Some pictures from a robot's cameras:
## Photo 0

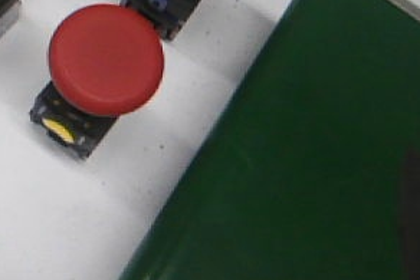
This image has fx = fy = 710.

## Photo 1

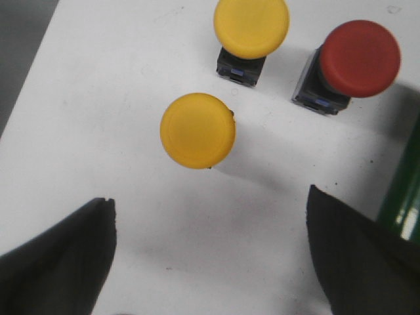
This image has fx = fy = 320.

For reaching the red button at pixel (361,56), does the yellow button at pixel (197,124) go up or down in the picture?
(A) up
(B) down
(A) up
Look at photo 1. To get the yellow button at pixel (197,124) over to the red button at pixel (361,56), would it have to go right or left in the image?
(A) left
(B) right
(B) right
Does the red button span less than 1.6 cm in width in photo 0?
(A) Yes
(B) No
(B) No
